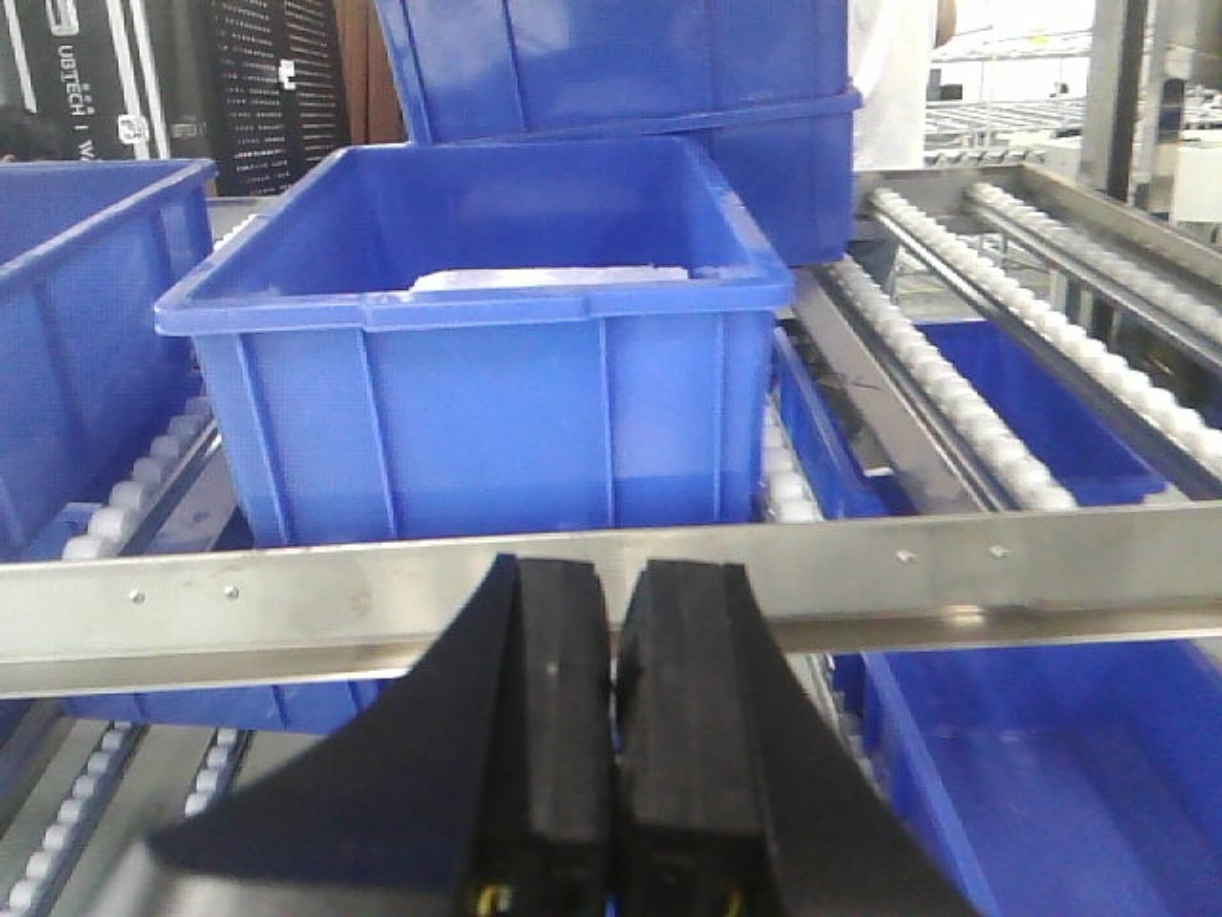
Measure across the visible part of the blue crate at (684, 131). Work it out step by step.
Physical size ≈ 43.7 cm
Endpoints: (411, 131), (850, 131)
Size in pixels = 850 - 411 = 439 px
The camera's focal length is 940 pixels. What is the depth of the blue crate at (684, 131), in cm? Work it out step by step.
Distance = focal length · physical size / size in pixels = 940 · 43.7 / 439 = 93.6 cm
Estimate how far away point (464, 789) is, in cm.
7.2
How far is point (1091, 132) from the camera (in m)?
1.296
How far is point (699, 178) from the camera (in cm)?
76.9
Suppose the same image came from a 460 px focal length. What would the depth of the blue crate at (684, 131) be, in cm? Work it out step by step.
Distance = focal length · physical size / size in pixels = 460 · 43.7 / 439 = 45.8 cm
